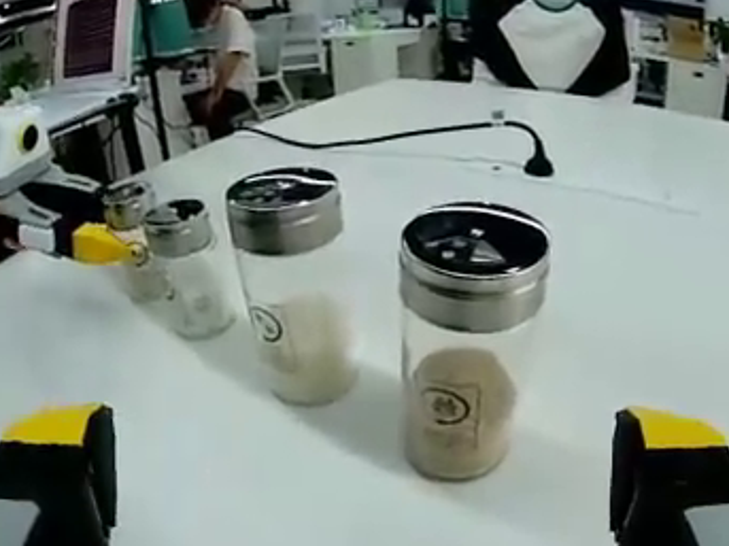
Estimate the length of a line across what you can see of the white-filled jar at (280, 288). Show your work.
Real size ≈ 4.7 cm
Edges: (246, 292), (343, 282)
Size in the image = √((343 − 246)² + (292 − 282)²) = 98 px
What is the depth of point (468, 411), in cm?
15.7
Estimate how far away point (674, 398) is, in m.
0.198
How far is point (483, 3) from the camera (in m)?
1.179
